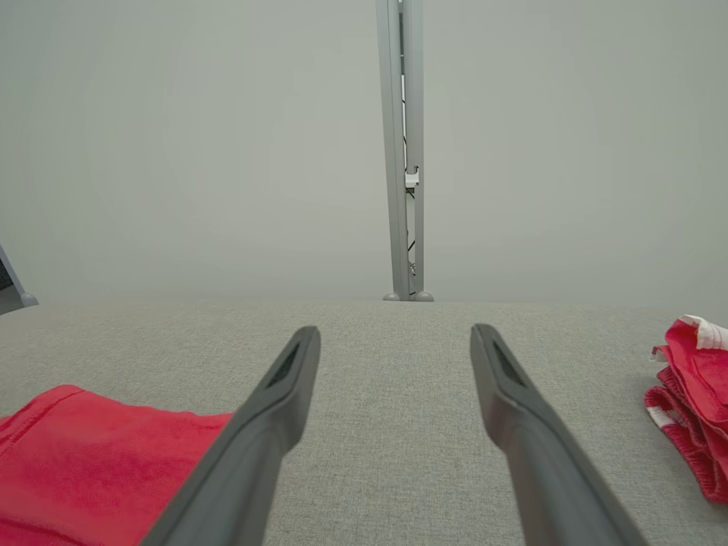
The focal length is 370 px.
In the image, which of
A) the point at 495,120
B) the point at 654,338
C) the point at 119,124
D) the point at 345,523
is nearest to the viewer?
the point at 345,523

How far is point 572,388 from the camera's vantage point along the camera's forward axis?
31.1 centimetres

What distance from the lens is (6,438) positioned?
0.883ft

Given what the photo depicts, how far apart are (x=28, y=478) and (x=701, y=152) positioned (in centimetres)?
93.9

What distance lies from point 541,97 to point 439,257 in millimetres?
334

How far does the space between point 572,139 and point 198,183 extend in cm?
72.6

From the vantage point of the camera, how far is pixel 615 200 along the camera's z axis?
2.181 ft

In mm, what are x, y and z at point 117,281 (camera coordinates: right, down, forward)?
(-605, 24, 957)

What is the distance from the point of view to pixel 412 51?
657 mm

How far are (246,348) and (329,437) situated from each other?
0.566ft

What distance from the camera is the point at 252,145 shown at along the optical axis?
0.764 meters

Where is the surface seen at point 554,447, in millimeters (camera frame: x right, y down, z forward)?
(35, 32, 64)

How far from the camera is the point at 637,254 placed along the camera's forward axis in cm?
68.9

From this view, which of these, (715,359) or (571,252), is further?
(571,252)

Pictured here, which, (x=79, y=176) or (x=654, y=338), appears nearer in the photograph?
(x=654, y=338)

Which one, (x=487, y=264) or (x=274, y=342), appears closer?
(x=274, y=342)

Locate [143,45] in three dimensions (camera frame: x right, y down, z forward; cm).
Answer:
(-40.1, -41.3, 73.3)

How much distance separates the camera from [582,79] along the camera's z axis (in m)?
0.612

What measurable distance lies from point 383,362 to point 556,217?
517 mm

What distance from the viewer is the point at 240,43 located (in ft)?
2.294

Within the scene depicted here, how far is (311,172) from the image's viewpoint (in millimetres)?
760

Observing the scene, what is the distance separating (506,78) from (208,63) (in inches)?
20.79

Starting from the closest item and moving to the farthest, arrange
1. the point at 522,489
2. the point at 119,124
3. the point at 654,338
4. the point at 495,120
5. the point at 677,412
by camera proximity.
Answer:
the point at 522,489, the point at 677,412, the point at 654,338, the point at 495,120, the point at 119,124
